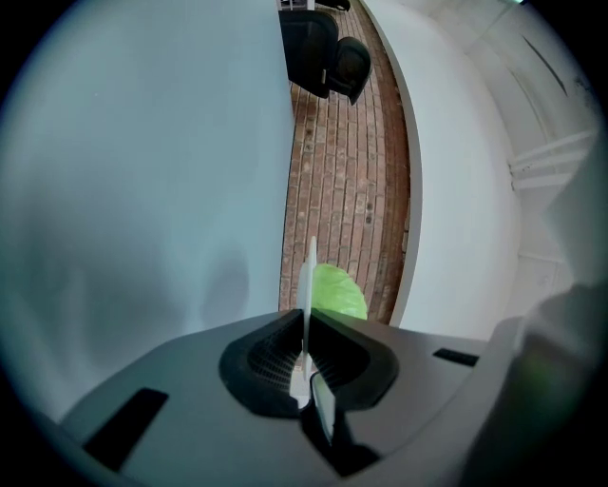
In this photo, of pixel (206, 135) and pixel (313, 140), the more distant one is pixel (313, 140).
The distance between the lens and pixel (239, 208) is two hundred forty-three millimetres.
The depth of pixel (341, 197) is six hundred eighty-three millimetres.
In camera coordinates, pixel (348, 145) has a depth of six hundred fifty-nine millimetres.
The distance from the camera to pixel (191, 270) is one hundred thirty-six millimetres.
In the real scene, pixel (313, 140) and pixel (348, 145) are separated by one hundred eighty-eight millimetres, point to point.
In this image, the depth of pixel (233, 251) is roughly two hundred thirty-five millimetres.
